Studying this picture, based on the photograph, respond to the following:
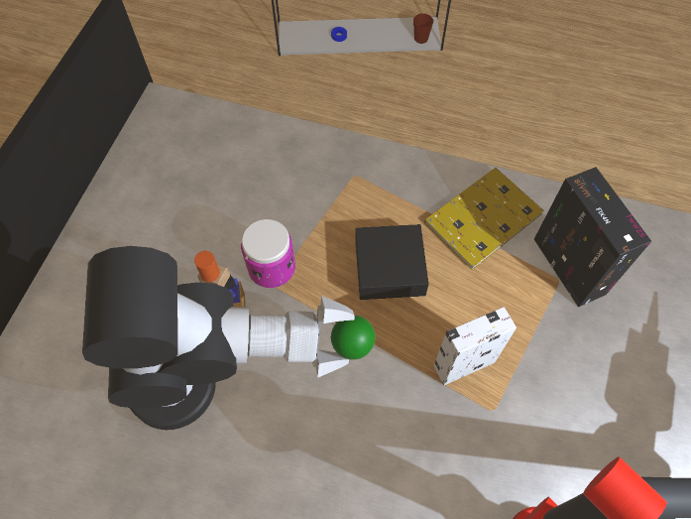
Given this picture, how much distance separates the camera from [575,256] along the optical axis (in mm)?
1076

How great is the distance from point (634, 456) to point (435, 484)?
32.1cm

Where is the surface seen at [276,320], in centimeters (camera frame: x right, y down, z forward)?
(-9.9, 8.7, 93.2)

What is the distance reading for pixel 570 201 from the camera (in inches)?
40.50

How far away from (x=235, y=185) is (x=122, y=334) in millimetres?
583

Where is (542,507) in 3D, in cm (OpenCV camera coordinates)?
(26.3, 33.0, 85.8)

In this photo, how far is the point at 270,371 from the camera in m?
1.082

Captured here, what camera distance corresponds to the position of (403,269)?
1.111 meters

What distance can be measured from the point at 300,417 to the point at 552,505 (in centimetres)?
40.2

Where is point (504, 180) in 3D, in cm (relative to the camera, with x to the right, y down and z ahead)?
(30.6, -15.3, 123.9)

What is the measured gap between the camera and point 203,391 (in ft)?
3.387

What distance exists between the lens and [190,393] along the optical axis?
1.031m

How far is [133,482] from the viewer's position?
39.51 inches

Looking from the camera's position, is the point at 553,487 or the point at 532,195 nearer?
the point at 553,487

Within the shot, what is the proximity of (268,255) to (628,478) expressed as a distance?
626mm

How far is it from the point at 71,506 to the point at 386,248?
0.635 metres

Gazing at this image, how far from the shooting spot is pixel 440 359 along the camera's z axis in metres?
1.027

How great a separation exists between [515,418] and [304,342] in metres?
0.378

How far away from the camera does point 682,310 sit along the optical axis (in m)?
1.128
